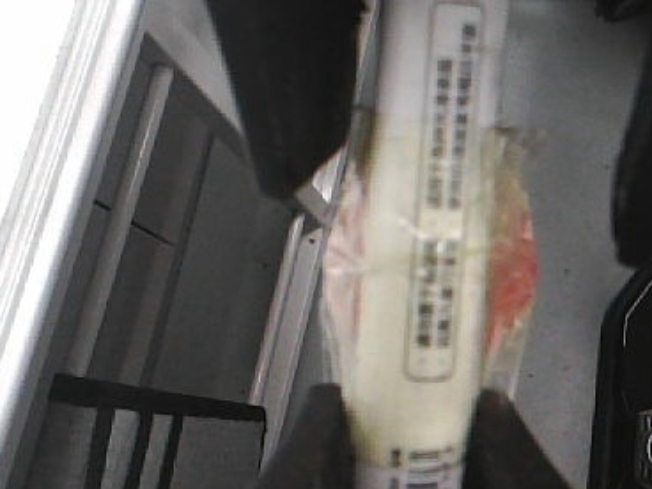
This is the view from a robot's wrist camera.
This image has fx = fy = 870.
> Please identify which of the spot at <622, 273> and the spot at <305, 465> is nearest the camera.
the spot at <305, 465>
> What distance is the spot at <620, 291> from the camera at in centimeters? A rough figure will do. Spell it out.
one hundred centimetres
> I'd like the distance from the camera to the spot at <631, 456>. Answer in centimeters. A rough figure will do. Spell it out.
eighty-six centimetres
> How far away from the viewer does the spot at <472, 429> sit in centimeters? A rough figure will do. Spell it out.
ten centimetres
